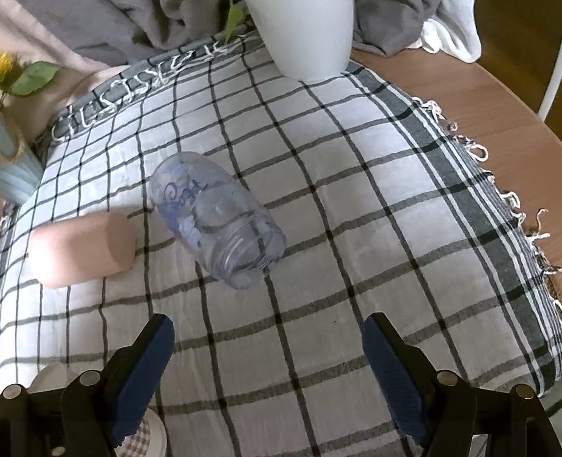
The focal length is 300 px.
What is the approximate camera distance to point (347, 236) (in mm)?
244

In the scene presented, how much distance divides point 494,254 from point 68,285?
412 millimetres

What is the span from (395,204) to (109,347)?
296 millimetres

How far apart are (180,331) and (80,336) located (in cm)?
12.6

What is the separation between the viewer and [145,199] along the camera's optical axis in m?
0.319

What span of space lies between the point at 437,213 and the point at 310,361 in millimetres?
163

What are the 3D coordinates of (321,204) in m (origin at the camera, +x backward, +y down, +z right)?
(-0.266, -0.022, 0.036)

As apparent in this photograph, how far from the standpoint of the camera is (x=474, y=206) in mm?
231

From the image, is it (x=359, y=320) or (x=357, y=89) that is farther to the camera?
(x=357, y=89)

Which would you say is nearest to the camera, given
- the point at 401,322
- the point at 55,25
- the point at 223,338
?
the point at 401,322

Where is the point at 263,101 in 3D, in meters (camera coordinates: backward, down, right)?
(-0.363, -0.165, -0.021)

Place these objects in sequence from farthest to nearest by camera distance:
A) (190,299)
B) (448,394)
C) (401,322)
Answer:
1. (190,299)
2. (401,322)
3. (448,394)

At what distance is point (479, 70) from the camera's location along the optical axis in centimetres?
34.3

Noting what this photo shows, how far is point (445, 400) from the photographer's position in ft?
0.200

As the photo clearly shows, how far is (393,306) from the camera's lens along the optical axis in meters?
0.207

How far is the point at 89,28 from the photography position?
1.120ft

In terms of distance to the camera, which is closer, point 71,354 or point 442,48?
point 71,354

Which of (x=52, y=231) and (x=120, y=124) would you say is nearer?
(x=52, y=231)

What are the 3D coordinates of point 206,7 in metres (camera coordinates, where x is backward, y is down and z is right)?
(-0.371, -0.355, -0.113)

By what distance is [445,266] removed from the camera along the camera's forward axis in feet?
0.697

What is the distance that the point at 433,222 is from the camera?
0.233m

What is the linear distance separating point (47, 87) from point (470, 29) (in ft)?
2.391

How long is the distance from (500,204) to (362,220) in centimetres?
13.9
